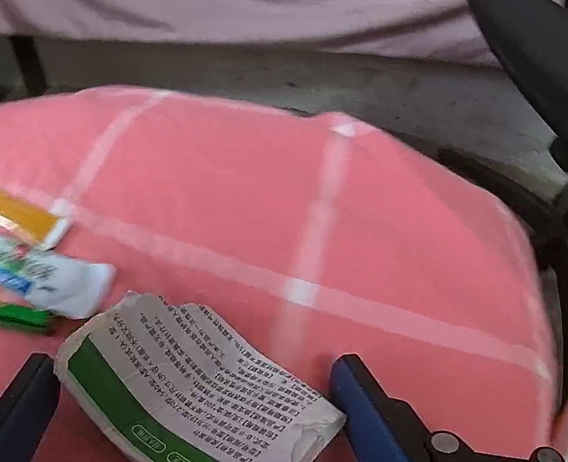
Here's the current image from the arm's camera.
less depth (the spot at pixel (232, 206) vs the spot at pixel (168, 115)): spot at pixel (232, 206)
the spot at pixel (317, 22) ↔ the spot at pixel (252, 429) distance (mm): 839
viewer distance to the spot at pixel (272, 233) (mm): 155
